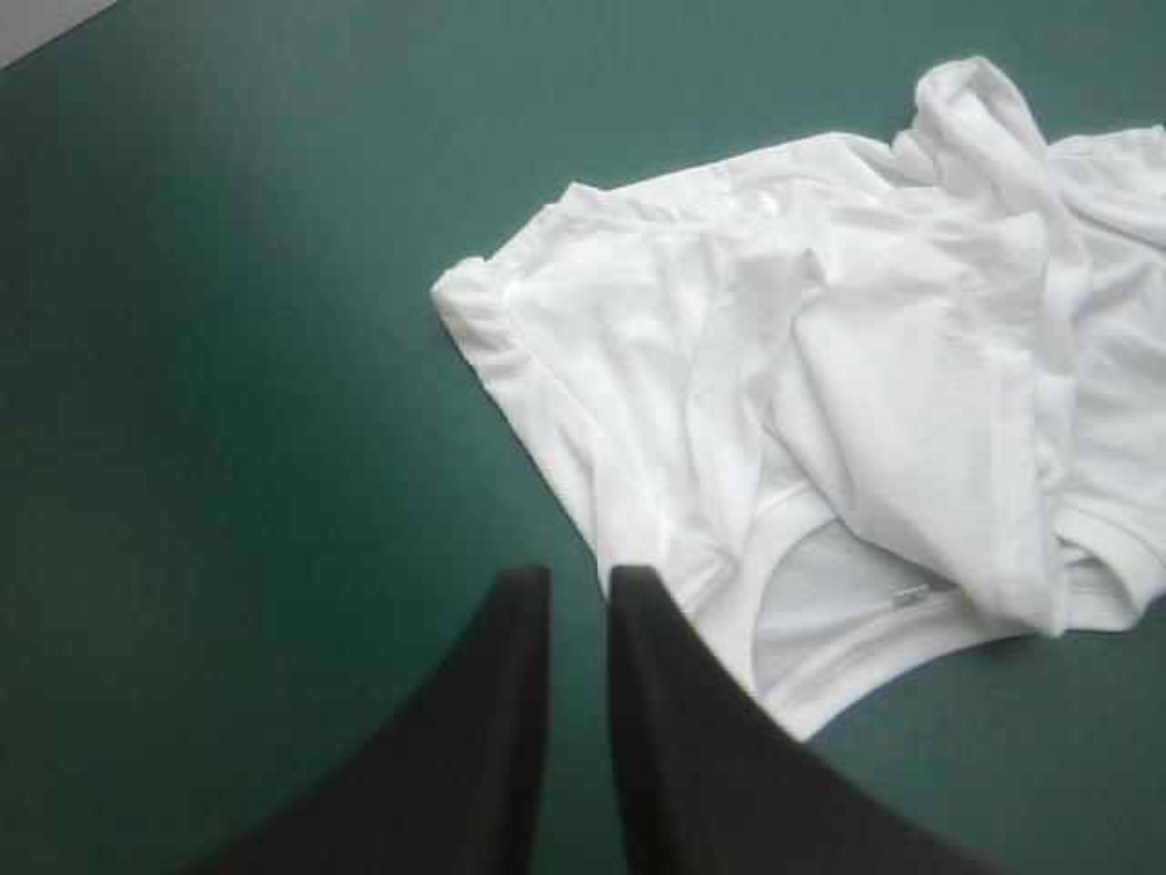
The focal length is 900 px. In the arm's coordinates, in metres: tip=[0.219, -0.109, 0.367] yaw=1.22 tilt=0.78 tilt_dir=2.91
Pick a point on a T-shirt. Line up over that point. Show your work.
T-shirt: at (820, 363)
Where the gripper would land: (668, 733)
Error right in the picture ≈ 0.085 m
Error up in the picture ≈ 0.165 m
Picture right, in the arm's axes = (cos(yaw), sin(yaw)) = (cos(1.22), sin(1.22)) = (0.344, 0.939)
Picture up, in the arm's axes = (-sin(yaw), cos(yaw)) = (-0.939, 0.344)
Move = error right × picture right + error up × picture up = 0.085 × (0.344, 0.939) + 0.165 × (-0.939, 0.344) = (-0.126, 0.137) m
Goal = tip + move = (0.219, -0.109) + (-0.126, 0.137) = (0.093, 0.028) m
Length of the move = √((-0.126)² + 0.137²) = 0.186 m
Lined up already (within 0.02 m)? 0.186 ≥ 0.02, so no
